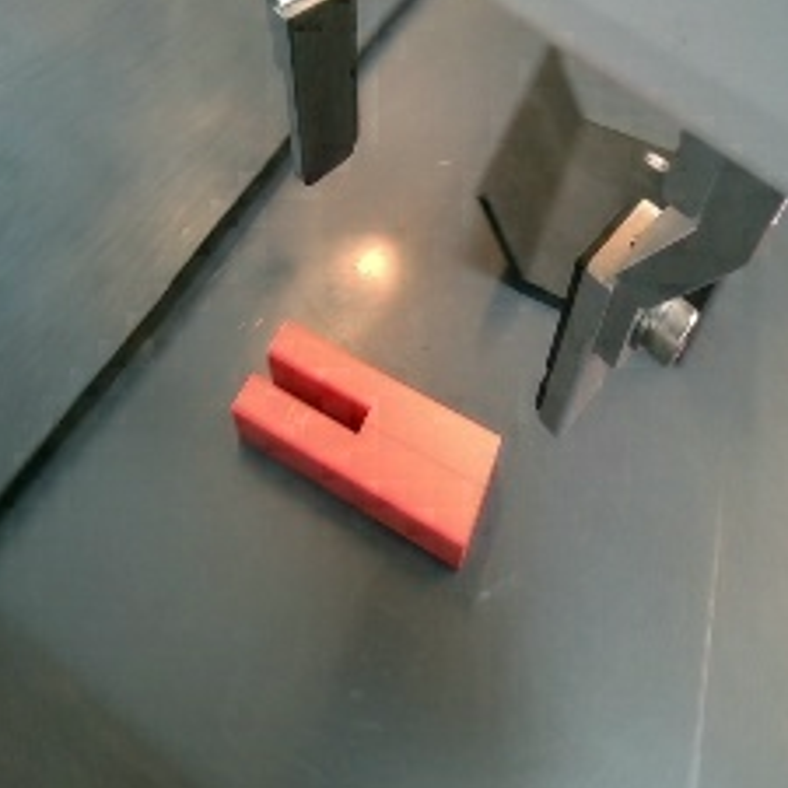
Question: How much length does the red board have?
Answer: 9.9 cm

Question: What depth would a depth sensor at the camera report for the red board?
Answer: 21.0 cm

